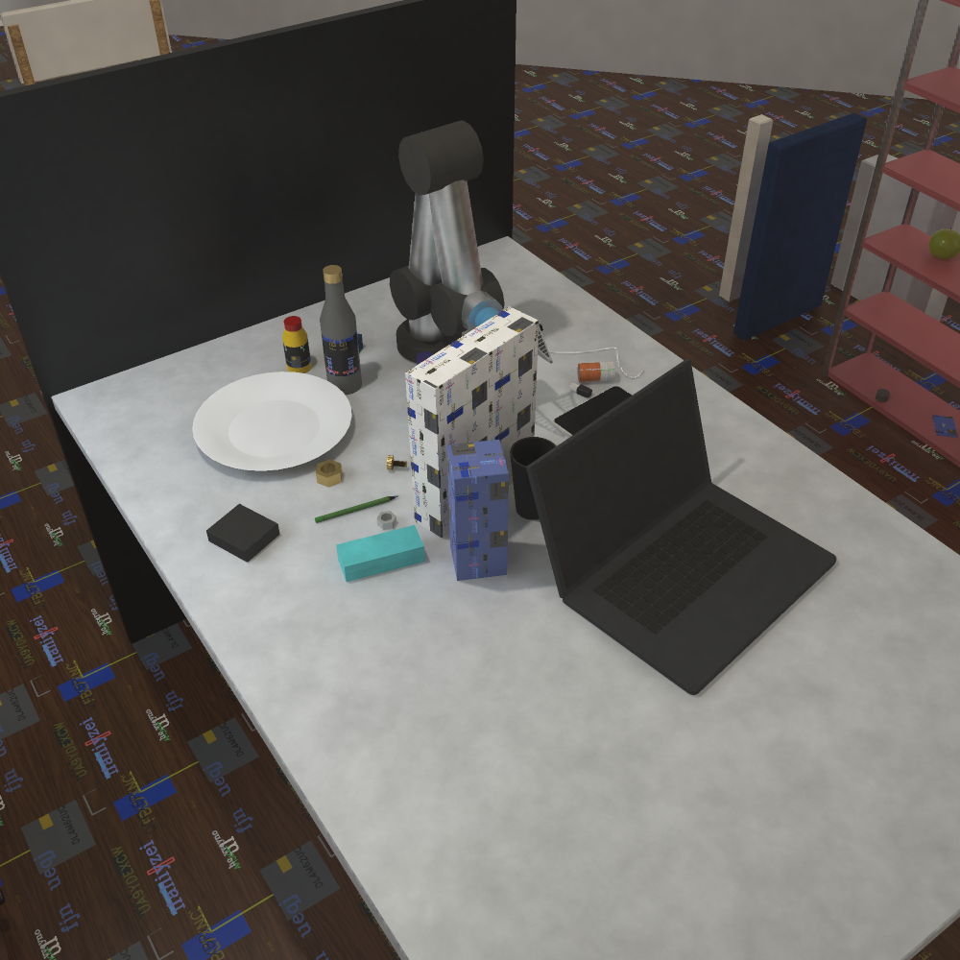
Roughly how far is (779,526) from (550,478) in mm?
396

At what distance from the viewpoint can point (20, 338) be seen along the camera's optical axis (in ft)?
10.34

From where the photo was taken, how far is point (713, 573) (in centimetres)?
151.5

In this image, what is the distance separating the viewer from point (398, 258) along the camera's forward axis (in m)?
2.12

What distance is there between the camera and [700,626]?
144.4cm

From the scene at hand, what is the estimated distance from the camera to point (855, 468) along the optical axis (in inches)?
106.52

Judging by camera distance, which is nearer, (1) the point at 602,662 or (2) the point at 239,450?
(1) the point at 602,662

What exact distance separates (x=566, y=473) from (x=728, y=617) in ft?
0.97

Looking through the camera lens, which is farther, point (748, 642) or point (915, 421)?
point (915, 421)

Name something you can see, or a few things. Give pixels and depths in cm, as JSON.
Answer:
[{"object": "nut", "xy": [328, 472], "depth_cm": 169.7}, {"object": "plate", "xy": [272, 420], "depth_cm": 179.0}]

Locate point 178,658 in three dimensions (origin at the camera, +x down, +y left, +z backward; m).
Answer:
(0.379, 0.642, -2.263)

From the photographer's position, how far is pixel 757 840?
1.22 metres

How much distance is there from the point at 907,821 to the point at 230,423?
1.17 metres

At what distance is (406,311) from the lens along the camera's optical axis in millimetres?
1864

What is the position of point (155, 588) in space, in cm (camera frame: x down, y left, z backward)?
(22.9, 68.4, -224.1)

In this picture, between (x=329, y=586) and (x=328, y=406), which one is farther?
(x=328, y=406)

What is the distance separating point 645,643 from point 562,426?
471 mm

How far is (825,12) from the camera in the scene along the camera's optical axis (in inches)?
168.66
